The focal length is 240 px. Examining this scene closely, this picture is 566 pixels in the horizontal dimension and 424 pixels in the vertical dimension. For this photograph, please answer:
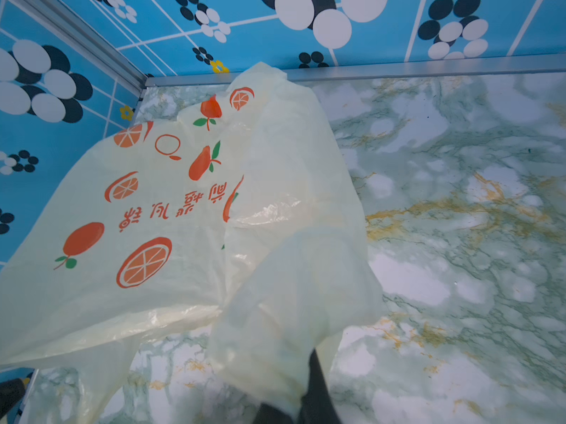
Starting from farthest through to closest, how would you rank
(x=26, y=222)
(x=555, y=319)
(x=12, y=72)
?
(x=26, y=222) → (x=12, y=72) → (x=555, y=319)

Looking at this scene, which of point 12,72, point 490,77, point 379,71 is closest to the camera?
point 490,77

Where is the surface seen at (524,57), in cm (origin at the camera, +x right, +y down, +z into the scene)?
(29.0, -17.5, 26.7)

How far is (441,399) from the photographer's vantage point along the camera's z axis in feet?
0.731

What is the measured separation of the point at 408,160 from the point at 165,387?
429 mm

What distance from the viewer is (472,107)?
268 mm

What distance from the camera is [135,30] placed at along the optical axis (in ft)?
1.424

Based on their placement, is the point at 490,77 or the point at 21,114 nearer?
the point at 490,77

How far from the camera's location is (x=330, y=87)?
1.133 feet

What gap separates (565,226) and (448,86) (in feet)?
0.606

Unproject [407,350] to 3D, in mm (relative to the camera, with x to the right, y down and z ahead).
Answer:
(128, 133, 242)

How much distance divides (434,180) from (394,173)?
0.141 feet

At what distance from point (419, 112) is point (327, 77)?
0.146 meters

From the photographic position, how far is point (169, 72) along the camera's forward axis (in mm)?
520

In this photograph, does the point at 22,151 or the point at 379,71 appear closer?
the point at 379,71

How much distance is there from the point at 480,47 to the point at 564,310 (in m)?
0.292

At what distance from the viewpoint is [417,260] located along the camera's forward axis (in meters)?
0.256

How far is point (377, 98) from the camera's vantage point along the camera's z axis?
1.030ft

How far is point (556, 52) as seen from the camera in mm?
261

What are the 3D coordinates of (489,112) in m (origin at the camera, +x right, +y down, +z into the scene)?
(0.237, -0.108, 0.260)

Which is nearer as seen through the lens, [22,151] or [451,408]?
[451,408]

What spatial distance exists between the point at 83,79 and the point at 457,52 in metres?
0.661

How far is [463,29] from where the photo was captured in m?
0.274
